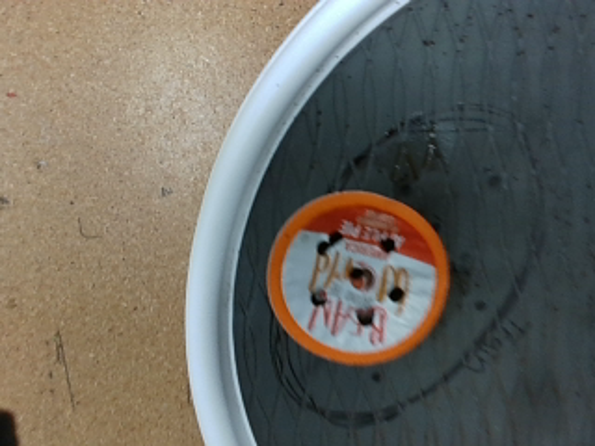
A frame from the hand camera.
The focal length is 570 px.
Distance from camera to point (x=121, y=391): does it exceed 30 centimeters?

Yes.

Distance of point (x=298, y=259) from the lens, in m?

0.160 meters.

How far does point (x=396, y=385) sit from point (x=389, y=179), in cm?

7.8 centimeters.

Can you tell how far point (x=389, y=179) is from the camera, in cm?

19.9 centimeters.

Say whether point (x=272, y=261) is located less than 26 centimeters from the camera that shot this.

Yes.

